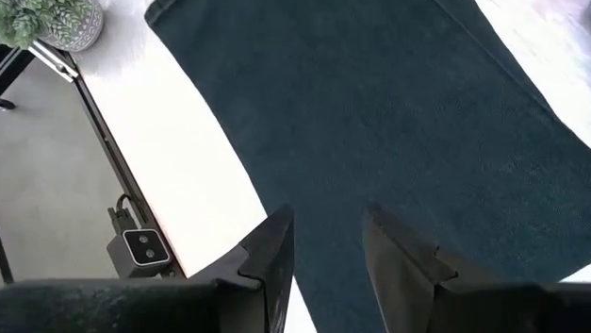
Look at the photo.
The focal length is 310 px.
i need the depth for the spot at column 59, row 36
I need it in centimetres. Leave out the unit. 39
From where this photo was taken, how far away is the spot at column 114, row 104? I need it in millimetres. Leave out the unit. 423
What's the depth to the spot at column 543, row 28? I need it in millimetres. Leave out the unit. 255
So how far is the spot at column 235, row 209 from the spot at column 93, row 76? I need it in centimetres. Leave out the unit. 32
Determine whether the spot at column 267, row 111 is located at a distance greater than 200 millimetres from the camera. Yes
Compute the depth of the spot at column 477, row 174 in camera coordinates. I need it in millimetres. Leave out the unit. 248
